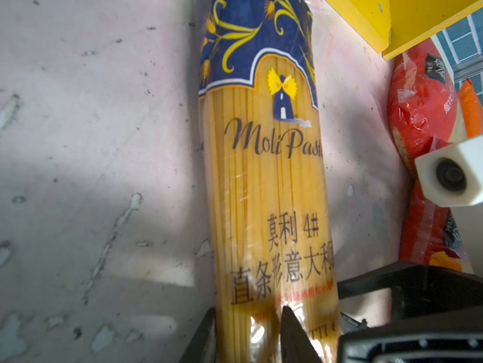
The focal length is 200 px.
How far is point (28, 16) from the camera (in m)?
0.070
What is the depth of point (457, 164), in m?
0.094
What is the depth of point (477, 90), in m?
0.552
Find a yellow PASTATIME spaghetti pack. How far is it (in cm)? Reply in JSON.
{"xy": [258, 101], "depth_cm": 8.9}
